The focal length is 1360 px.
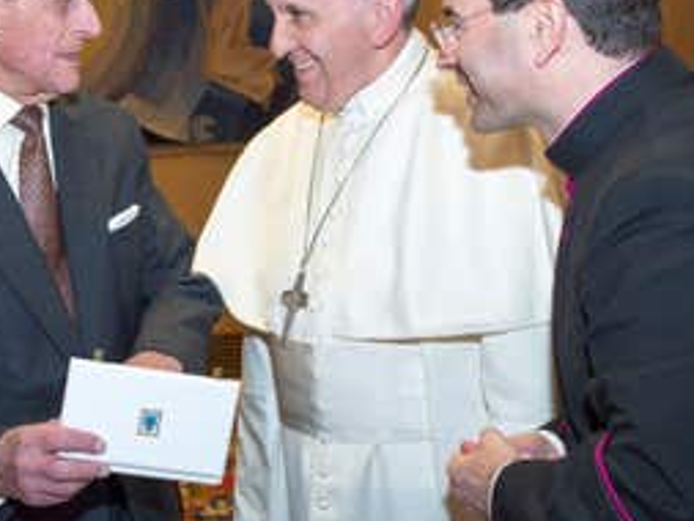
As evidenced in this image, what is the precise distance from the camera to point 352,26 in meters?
2.74

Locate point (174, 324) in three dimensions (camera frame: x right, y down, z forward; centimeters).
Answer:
(-32, 12, 254)

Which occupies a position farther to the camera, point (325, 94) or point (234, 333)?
point (234, 333)

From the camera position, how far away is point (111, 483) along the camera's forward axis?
2.42 metres

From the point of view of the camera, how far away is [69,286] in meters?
2.43

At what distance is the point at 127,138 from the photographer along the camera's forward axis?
2.63 meters

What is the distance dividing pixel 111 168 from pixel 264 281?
0.53 m

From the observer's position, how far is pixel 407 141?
9.13 feet

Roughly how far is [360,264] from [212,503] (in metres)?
4.57

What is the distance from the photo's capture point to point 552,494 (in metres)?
1.66

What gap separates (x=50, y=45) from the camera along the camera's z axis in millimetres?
2378

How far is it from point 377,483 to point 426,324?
0.34m

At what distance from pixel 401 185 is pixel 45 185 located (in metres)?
0.73

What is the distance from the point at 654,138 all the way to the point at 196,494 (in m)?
5.83

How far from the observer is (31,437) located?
2117 mm

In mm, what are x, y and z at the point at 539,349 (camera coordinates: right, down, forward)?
(347, 165, 2555)

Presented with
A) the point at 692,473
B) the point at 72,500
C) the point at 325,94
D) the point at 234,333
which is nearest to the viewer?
the point at 692,473

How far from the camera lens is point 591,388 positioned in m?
1.67

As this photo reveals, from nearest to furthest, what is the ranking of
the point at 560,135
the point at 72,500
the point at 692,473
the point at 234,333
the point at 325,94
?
the point at 692,473
the point at 560,135
the point at 72,500
the point at 325,94
the point at 234,333

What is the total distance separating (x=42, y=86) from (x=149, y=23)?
7.92 m

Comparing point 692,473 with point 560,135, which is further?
point 560,135

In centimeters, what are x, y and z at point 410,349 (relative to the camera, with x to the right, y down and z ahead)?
(12, 17, 268)

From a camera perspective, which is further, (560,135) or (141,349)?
(141,349)
